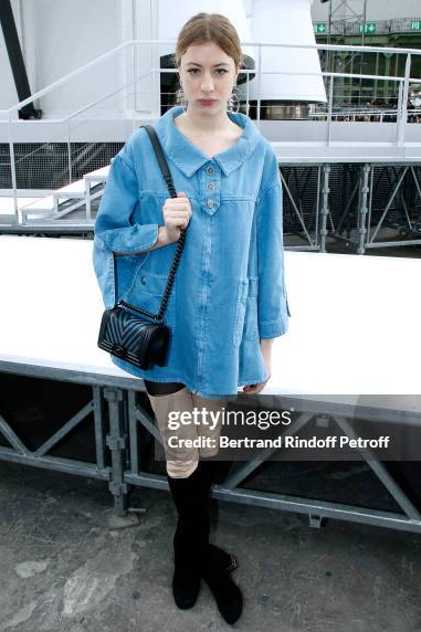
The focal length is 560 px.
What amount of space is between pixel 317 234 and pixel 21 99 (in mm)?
4888

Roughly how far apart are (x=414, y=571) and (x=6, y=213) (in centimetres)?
560

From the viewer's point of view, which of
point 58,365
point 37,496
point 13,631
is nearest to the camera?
point 13,631

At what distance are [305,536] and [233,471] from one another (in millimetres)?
416

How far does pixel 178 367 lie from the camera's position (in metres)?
1.66

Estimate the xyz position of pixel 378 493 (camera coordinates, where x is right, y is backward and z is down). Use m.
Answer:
(0.70, -2.35, 0.74)

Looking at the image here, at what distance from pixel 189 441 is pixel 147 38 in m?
8.23

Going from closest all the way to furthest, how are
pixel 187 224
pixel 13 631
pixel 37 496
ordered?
pixel 187 224 < pixel 13 631 < pixel 37 496

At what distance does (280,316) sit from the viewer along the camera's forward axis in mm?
1658

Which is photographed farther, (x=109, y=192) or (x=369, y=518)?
(x=369, y=518)

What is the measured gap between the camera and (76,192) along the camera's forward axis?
6288mm

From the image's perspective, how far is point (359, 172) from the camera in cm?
762

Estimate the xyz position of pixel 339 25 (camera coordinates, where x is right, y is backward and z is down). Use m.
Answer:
(6.64, -28.86, -14.91)

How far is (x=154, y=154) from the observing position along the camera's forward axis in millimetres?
1536

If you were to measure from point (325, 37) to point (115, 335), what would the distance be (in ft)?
104

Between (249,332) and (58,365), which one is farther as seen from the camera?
(58,365)

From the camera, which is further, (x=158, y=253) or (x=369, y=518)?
(x=369, y=518)

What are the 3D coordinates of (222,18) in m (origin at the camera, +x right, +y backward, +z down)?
(0.03, -1.47, -0.78)

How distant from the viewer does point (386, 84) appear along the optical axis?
29.3 meters

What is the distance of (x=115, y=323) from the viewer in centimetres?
160

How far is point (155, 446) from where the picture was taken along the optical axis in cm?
260

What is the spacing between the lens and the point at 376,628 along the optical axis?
1.91 meters

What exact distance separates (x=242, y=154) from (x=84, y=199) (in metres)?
5.08
